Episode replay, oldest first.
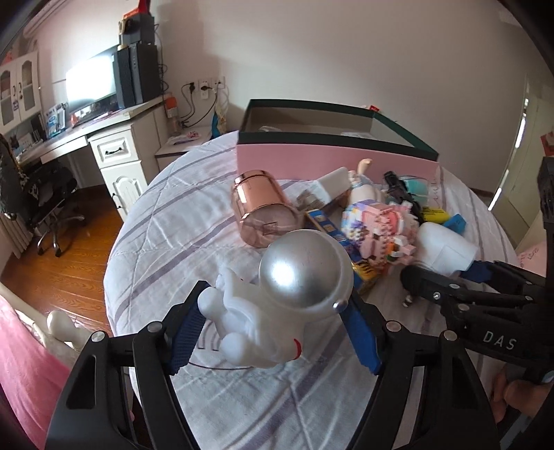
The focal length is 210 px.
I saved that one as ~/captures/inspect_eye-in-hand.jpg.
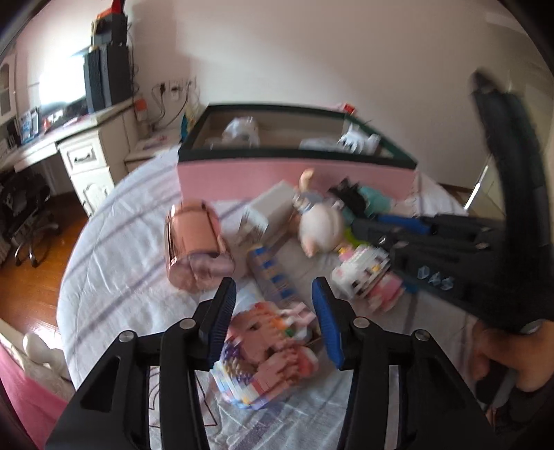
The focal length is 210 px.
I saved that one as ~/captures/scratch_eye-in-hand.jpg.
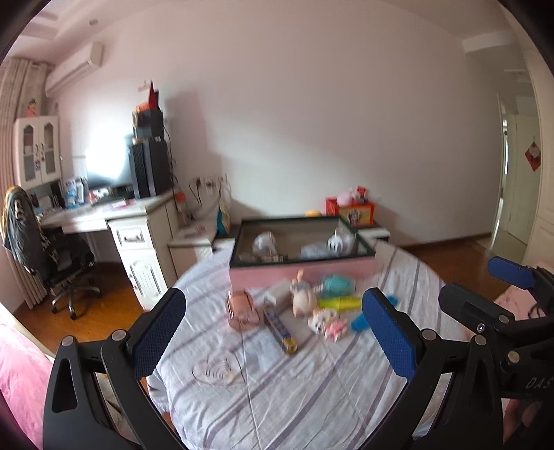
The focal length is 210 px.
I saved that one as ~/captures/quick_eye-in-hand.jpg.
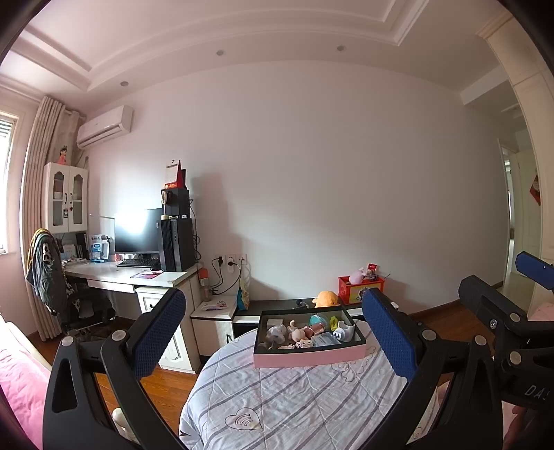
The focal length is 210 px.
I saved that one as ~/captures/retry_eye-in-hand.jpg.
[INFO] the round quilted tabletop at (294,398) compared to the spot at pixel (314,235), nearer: round quilted tabletop at (294,398)
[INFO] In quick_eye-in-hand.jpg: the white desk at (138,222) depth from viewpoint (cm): 101.4
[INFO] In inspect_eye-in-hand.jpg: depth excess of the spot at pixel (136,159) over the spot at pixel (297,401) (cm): 77.5
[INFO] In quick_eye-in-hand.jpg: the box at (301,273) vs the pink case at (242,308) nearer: pink case
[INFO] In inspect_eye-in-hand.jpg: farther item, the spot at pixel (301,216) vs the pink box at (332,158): pink box at (332,158)
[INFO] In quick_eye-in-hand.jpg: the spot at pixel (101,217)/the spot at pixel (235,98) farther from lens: spot at pixel (235,98)
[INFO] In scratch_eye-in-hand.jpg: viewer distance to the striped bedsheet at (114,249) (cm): 15.4
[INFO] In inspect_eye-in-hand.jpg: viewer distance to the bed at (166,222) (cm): 18.7
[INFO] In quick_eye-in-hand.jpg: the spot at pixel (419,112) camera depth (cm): 137.1
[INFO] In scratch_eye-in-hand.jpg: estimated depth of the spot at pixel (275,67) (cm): 104.6
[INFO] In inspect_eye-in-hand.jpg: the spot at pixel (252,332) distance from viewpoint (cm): 7.5
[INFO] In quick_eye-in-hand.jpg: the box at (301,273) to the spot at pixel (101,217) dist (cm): 125.2
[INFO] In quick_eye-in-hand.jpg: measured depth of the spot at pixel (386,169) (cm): 154.8
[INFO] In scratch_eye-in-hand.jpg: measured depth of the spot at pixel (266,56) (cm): 98.9
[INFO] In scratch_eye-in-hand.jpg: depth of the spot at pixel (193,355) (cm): 6.3
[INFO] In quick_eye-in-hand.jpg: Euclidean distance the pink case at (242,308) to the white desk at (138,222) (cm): 100.8
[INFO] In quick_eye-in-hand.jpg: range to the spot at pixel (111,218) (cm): 99.5
